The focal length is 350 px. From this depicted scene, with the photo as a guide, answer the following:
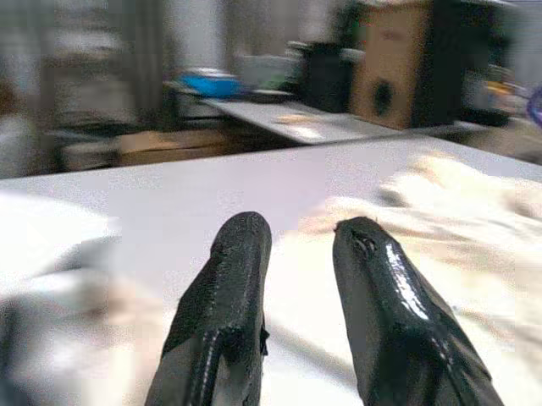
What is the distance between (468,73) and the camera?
0.972 metres

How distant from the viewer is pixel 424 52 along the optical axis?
88.0 centimetres

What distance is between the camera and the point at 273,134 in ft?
3.005

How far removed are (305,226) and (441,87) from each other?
773mm

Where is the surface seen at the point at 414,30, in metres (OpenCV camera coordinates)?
(0.351, -0.442, 0.867)

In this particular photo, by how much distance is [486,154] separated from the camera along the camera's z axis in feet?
2.602

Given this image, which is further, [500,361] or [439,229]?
[439,229]

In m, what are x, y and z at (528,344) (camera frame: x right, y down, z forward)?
(0.180, 0.100, 0.245)

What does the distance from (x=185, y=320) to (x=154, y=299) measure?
0.801ft

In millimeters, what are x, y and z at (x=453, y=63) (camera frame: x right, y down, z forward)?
(483, -385, 931)

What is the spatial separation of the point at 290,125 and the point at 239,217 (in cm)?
89.3

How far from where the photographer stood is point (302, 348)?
236 millimetres

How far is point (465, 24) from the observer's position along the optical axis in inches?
35.00

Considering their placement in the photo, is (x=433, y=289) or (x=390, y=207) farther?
(x=390, y=207)

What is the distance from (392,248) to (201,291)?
41 mm

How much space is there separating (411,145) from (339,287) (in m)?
0.817

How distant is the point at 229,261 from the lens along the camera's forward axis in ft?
0.235

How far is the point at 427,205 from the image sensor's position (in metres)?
0.458

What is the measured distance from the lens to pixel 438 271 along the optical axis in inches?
12.58

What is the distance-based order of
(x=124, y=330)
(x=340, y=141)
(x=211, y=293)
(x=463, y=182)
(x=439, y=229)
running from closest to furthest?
(x=211, y=293)
(x=124, y=330)
(x=439, y=229)
(x=463, y=182)
(x=340, y=141)

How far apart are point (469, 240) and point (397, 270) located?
0.360m

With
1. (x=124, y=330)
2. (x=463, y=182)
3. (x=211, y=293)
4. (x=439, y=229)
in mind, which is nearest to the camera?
(x=211, y=293)

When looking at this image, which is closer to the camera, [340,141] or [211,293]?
[211,293]
